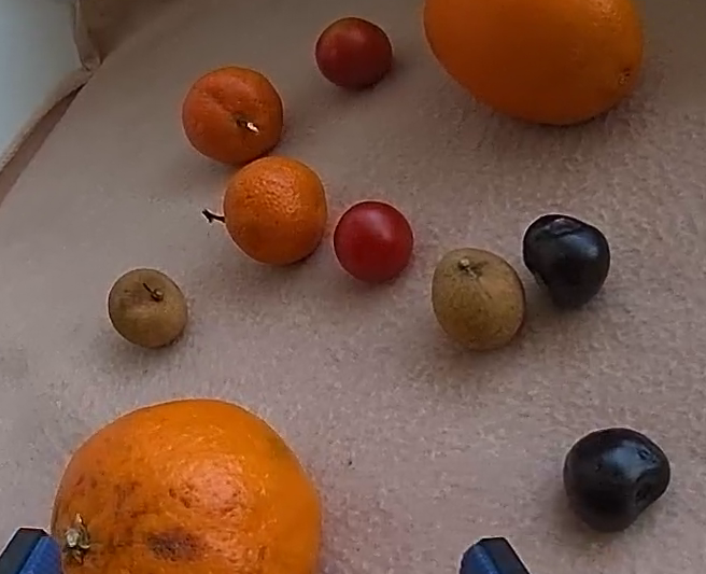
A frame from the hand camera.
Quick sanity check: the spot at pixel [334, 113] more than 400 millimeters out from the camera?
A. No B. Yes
A. No
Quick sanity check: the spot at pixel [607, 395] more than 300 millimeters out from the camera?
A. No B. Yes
A. No
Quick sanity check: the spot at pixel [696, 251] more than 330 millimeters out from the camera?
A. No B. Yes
A. No
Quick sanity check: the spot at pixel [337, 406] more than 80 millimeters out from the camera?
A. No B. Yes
B. Yes
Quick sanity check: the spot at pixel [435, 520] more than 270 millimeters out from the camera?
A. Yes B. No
B. No
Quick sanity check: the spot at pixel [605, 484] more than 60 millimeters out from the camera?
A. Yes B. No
A. Yes
